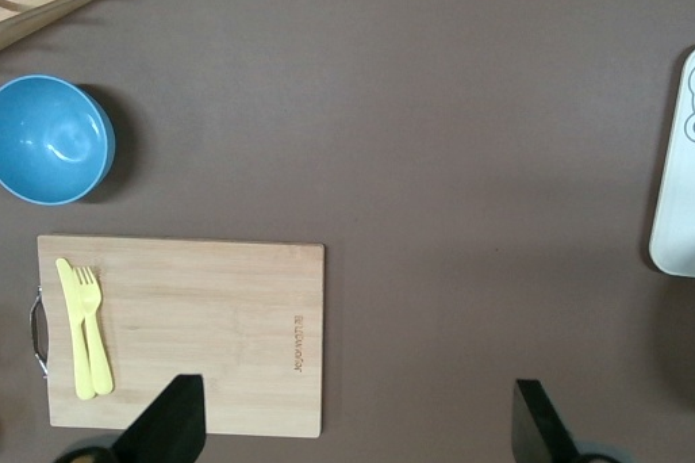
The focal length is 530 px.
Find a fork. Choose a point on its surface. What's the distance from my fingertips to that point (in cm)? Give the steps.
Where the fingertips would meet: at (359, 408), depth: about 16.4 cm
Fork: at (92, 329), depth: about 61.0 cm
Ahead = object depth - fingertip depth = 61.0 - 16.4 = 44.6 cm
Right of the fingertips: about -34.1 cm
Down from the fingertips: about 7.8 cm
Straight-line distance = sqrt(ahead^2 + right^2 + down^2) = sqrt(44.6^2 + (-34.1)^2 + 7.8^2) = 56.7 cm
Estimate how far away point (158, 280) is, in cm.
60.6
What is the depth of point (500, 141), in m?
0.596
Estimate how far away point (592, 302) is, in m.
0.623
